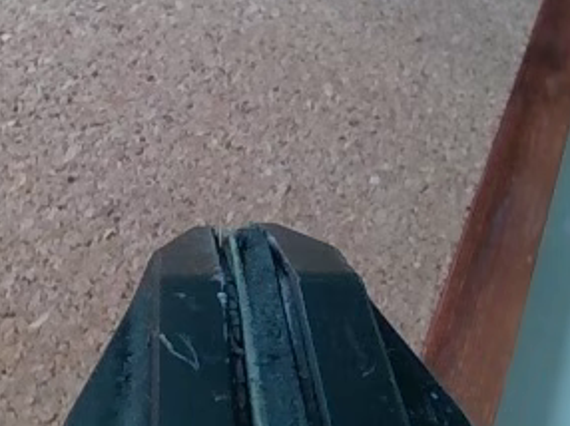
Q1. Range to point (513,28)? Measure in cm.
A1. 24.5 cm

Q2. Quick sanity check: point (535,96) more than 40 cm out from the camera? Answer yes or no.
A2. no

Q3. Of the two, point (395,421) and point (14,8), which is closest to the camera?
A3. point (395,421)

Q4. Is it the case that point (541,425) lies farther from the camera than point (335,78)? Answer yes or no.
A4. no

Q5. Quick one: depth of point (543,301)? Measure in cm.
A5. 18.2 cm

